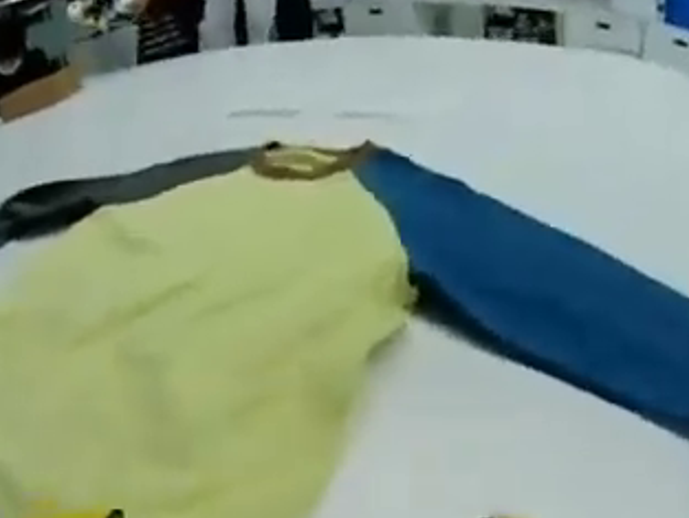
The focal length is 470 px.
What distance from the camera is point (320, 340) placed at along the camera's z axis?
249mm

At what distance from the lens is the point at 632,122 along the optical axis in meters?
0.505

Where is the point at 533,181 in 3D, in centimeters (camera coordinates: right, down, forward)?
(16.9, -7.0, 38.8)

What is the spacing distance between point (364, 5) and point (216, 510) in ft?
8.157

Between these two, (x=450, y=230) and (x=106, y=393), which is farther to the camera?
(x=450, y=230)

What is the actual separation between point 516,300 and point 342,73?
2.046ft

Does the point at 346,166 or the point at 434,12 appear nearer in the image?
the point at 346,166

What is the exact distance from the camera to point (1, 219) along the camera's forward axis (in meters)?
0.453

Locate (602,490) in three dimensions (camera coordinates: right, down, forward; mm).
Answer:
(115, 96, 163)

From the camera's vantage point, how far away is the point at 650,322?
0.235 meters

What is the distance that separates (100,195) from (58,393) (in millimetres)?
290

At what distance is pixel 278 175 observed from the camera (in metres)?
0.435

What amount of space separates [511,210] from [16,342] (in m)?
0.387

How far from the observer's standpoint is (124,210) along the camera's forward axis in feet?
1.369

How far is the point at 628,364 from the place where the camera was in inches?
8.41

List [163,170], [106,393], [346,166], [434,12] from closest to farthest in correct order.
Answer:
[106,393]
[346,166]
[163,170]
[434,12]

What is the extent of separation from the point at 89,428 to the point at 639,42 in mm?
2386

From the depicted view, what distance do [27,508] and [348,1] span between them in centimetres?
253.1

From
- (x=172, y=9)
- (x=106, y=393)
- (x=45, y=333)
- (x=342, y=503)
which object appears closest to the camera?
(x=342, y=503)

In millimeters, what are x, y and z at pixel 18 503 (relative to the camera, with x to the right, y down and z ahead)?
(-166, 124, 173)

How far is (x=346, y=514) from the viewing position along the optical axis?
0.171 meters

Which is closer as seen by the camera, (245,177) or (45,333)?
(45,333)

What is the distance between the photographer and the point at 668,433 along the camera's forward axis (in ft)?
0.582
